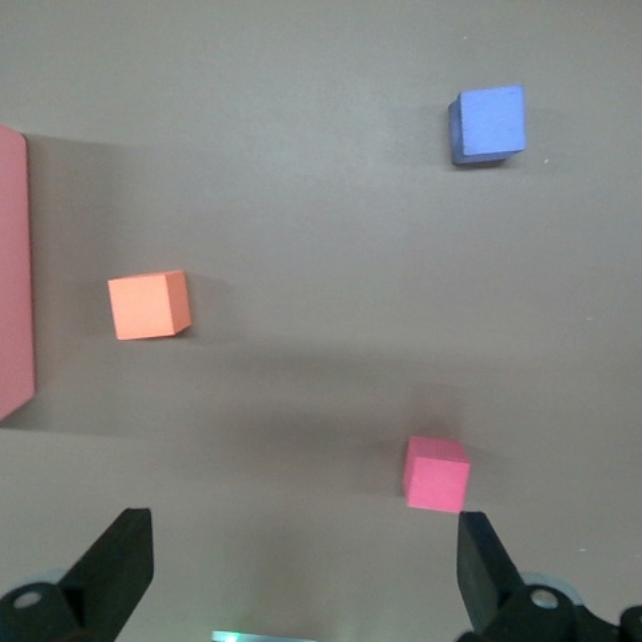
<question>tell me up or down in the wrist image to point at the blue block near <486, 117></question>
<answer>up</answer>
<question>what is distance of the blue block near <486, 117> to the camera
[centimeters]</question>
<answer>48.3</answer>
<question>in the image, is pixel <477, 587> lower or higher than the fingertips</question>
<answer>lower</answer>
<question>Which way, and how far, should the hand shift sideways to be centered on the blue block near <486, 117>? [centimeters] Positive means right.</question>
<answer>14.7</answer>
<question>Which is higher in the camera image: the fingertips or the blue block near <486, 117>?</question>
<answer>the blue block near <486, 117></answer>
